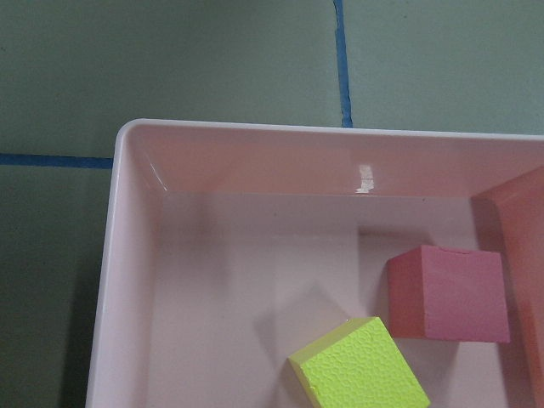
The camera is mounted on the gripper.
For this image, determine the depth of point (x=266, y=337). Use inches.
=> It's 12.1 inches away.
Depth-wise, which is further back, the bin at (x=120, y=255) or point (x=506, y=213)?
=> The farther one is point (x=506, y=213).
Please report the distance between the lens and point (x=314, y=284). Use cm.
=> Roughly 32.5 centimeters from the viewpoint.
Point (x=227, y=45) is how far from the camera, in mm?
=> Somewhere near 393 millimeters.
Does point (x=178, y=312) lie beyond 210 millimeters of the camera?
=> Yes.
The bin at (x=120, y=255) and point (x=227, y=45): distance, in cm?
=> The distance is about 25.0 centimeters.
